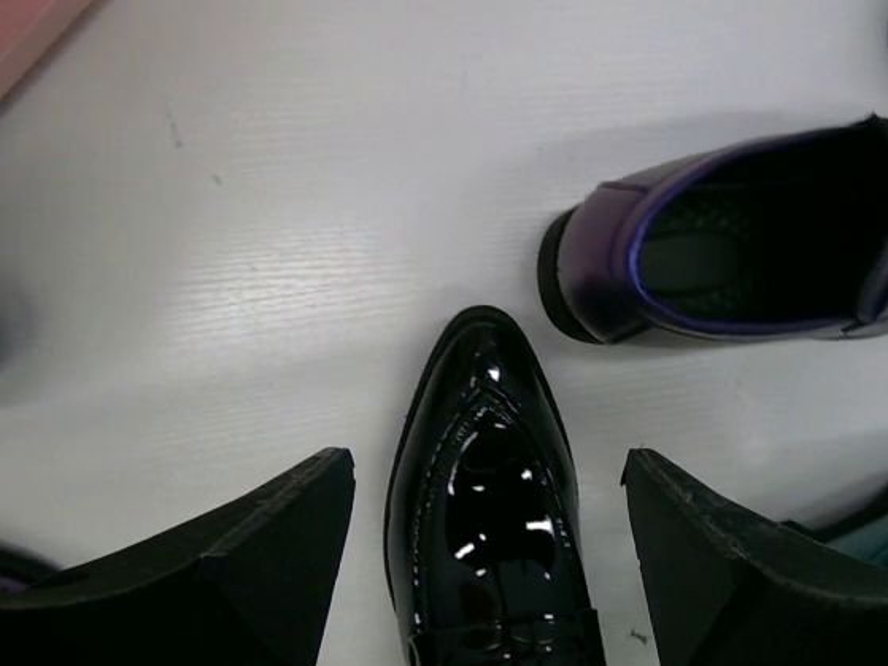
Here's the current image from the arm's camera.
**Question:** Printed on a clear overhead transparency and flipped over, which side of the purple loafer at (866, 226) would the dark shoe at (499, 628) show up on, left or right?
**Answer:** Right

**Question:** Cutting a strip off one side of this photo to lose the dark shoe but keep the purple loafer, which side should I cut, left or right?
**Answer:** Left

